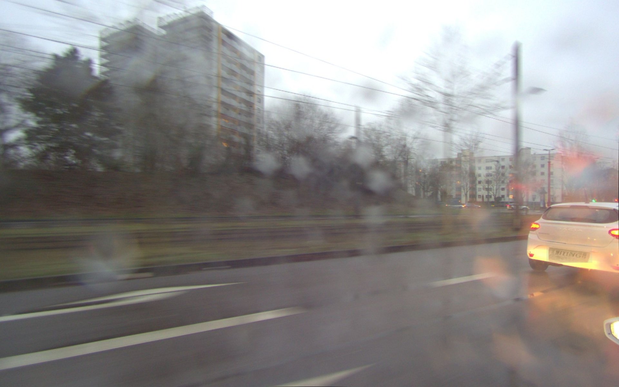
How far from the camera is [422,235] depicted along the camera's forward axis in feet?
33.8

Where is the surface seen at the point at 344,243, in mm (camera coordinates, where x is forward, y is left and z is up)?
(8551, -886, -1244)

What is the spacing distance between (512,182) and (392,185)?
123 ft

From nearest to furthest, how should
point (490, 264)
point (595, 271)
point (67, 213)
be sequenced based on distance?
point (595, 271), point (490, 264), point (67, 213)

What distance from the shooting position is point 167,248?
742 centimetres

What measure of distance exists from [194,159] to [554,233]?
111 feet

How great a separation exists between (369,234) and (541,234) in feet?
17.9

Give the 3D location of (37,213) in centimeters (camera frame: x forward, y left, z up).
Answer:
(2076, 1792, -111)

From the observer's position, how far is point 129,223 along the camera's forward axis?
14.2 meters

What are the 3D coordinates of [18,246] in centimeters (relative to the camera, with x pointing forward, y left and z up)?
(724, 669, -112)

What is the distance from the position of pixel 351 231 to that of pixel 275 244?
4.49 metres

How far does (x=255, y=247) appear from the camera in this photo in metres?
7.48

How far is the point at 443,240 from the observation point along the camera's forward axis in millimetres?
10441

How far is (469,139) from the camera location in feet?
105

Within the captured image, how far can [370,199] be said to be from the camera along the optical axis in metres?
43.6

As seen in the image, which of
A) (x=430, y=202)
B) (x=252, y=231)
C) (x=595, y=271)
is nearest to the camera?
(x=595, y=271)

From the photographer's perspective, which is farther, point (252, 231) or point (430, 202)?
point (430, 202)

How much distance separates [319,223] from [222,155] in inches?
1044

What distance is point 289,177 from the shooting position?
42296 millimetres

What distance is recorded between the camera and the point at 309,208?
34768mm

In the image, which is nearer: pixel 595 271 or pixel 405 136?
pixel 595 271

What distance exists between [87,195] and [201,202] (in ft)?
28.7

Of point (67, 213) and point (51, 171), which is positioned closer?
point (67, 213)
